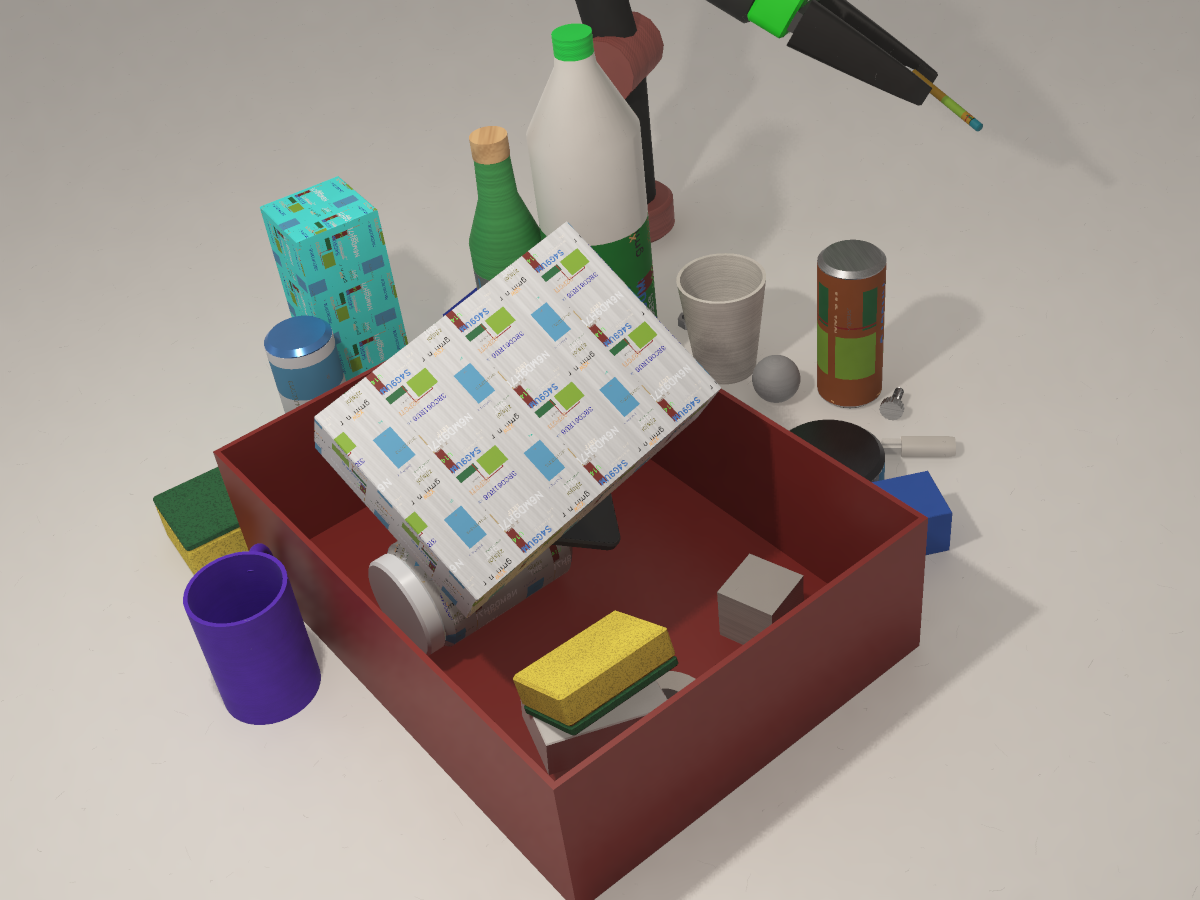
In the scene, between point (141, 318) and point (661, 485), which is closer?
point (661, 485)

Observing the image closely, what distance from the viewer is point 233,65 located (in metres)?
1.811

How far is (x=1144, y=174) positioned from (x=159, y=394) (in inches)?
37.95

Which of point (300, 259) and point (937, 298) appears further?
point (937, 298)

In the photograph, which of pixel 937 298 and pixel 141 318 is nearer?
pixel 937 298

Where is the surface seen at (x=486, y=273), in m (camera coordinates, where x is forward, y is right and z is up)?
(1.160, -0.092, 0.143)

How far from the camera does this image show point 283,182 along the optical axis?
5.128ft

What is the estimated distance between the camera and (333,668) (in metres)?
1.012

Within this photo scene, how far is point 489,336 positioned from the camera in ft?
2.996

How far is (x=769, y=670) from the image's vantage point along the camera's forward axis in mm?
858

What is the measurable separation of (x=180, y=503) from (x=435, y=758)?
1.039ft

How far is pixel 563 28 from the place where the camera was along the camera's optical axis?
1052 mm

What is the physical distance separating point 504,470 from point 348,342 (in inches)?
12.93

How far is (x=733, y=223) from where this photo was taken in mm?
1408

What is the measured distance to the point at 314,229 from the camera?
1102 millimetres

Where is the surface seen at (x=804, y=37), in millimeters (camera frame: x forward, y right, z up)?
(1152, 165, 333)

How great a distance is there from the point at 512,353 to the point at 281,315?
20.41 inches
